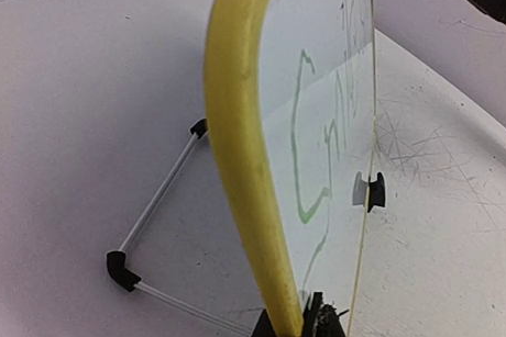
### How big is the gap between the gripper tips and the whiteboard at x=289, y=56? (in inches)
Approx. 2.7 inches.

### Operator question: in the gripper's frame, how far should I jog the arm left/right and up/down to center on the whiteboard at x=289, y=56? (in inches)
Left 0.1 inches; up 2.7 inches.

